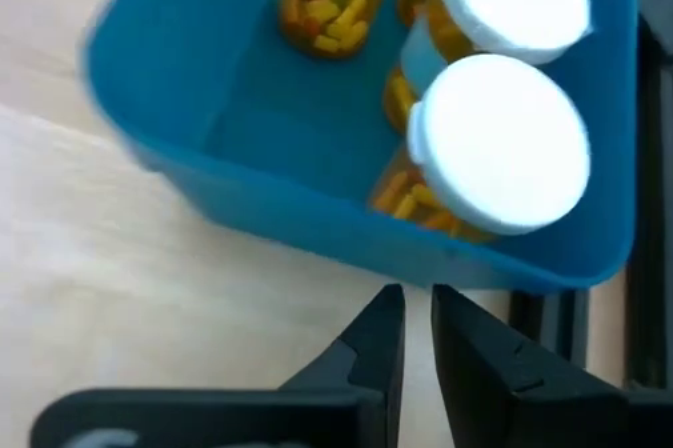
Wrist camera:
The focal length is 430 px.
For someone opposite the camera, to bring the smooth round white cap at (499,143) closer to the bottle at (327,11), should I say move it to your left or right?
right
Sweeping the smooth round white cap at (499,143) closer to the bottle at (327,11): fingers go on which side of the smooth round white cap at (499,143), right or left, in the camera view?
right
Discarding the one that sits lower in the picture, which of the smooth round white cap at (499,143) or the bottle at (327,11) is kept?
the bottle
